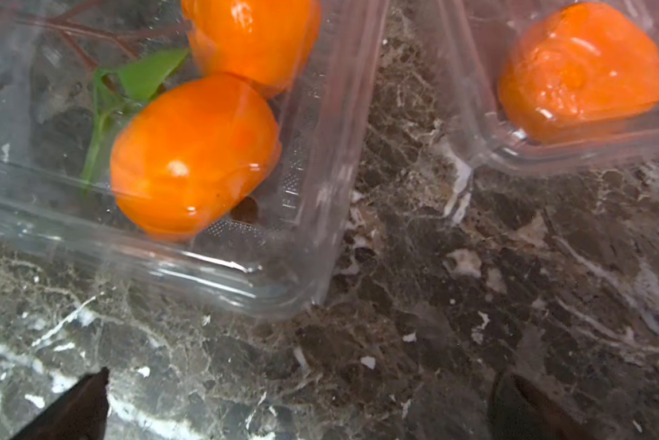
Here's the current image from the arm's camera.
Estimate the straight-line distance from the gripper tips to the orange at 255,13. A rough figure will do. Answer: It measures 12 cm.
